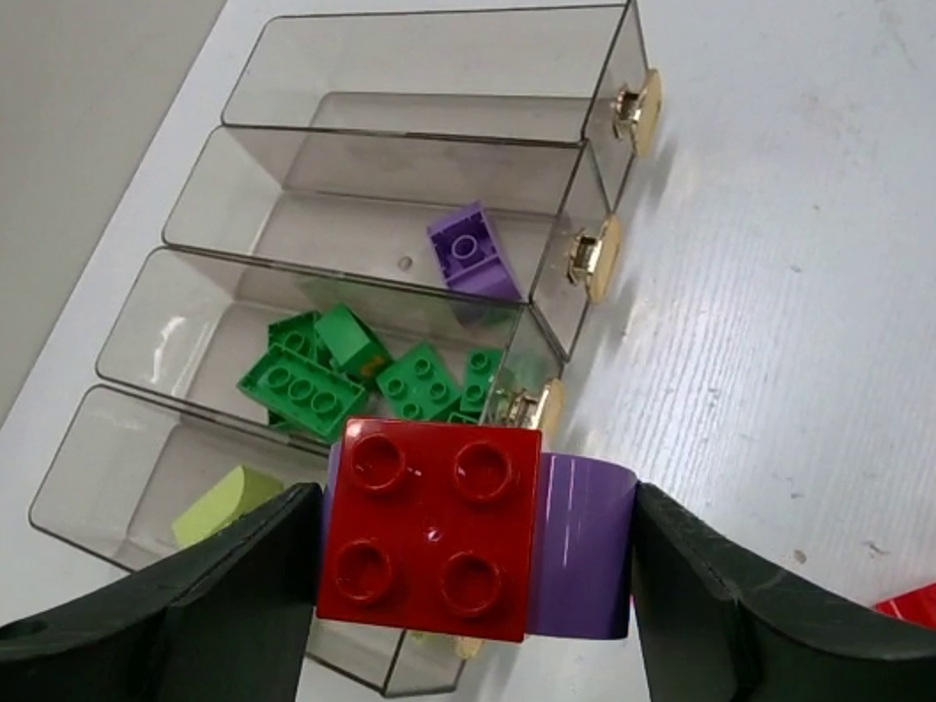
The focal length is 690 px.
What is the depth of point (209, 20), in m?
0.520
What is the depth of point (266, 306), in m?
0.412
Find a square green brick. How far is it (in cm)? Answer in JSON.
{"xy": [354, 343], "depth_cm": 33.9}
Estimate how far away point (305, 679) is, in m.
0.328
